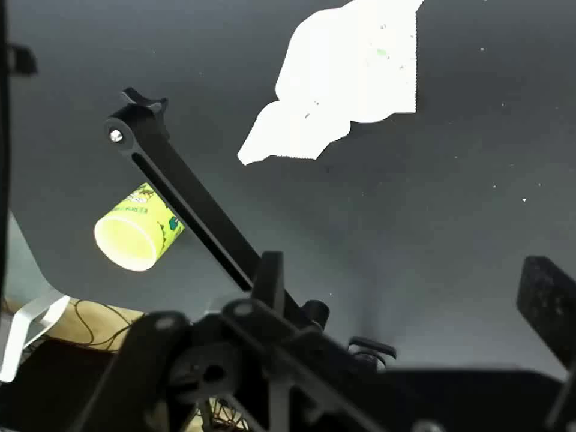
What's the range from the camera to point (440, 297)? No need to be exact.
595 mm
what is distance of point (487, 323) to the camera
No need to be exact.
594 mm
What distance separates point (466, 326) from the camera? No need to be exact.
609 mm
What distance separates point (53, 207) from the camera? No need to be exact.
741 mm
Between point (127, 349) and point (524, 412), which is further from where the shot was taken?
Point (127, 349)
